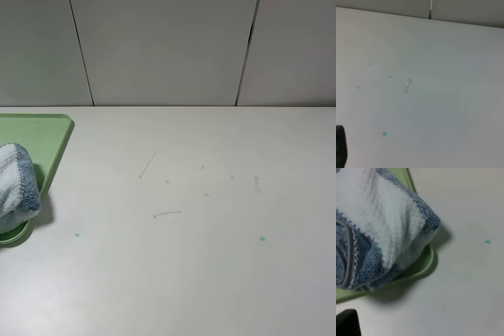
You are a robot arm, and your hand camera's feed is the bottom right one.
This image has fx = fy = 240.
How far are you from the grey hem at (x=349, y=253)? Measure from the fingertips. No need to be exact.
0.20 meters.
